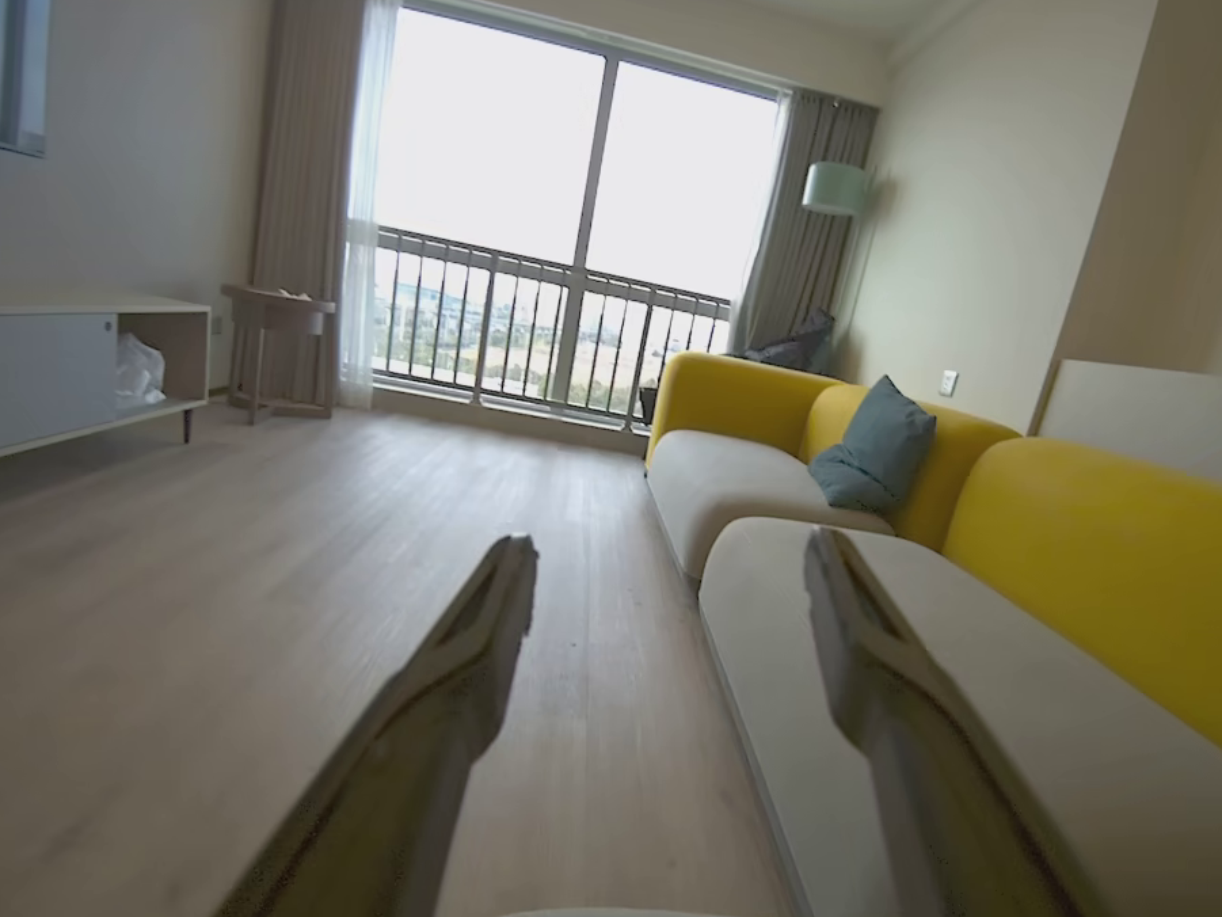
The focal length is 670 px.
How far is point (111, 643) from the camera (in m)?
1.21
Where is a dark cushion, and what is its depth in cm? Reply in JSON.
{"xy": [867, 468], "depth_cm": 178.4}
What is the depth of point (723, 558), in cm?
149.5
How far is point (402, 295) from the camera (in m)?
3.59
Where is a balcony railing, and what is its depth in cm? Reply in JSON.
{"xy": [476, 303], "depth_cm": 364.8}
